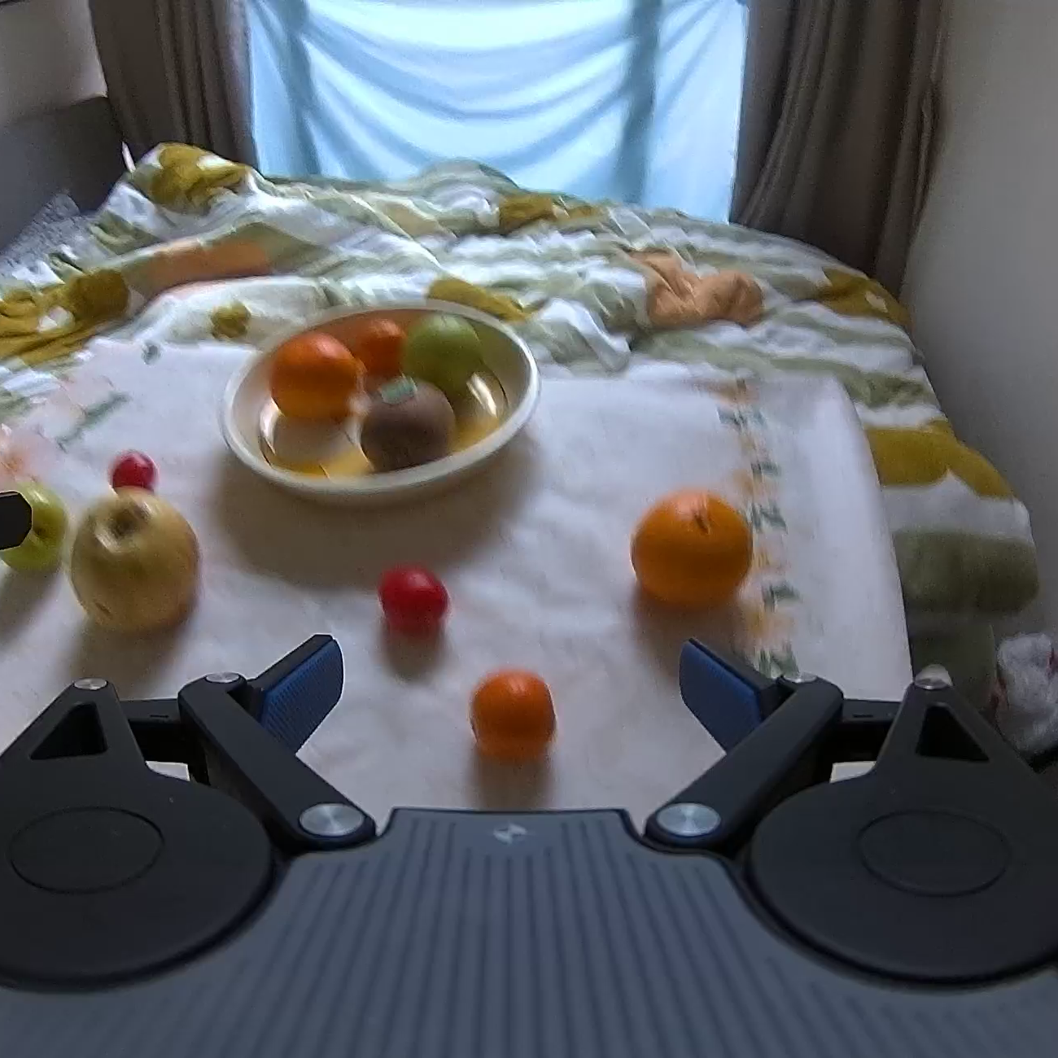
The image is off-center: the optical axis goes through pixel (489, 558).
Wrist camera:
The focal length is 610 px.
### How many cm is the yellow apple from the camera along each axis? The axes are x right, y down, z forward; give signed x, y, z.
[-16.6, 2.7, 23.3]

